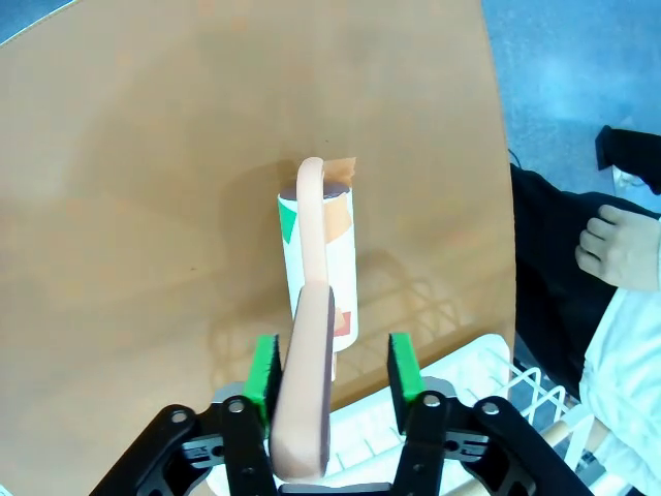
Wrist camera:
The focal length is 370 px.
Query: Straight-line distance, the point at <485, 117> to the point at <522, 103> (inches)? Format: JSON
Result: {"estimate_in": 44.8}
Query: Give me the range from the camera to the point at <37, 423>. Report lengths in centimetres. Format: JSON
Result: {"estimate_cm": 22.7}
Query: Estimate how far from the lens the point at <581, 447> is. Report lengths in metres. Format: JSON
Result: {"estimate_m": 0.234}
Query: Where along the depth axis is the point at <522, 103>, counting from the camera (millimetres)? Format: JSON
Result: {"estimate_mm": 1140}
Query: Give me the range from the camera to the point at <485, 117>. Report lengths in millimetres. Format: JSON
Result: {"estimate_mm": 253}
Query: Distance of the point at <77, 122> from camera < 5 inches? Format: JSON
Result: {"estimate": false}
